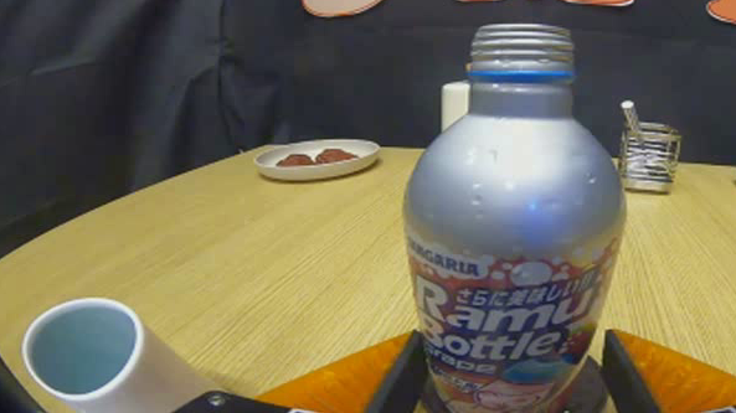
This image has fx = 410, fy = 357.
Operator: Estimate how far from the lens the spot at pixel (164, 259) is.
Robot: Looks like 37.7 centimetres.
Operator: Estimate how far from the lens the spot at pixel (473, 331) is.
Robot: Looks like 10.5 centimetres.
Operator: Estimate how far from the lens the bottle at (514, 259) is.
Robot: Looks like 9.0 centimetres.
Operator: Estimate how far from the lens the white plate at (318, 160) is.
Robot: Looks like 63.2 centimetres.
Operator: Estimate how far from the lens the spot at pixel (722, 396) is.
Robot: Looks like 6.5 centimetres.
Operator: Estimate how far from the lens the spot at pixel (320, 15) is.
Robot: Looks like 81.8 centimetres.
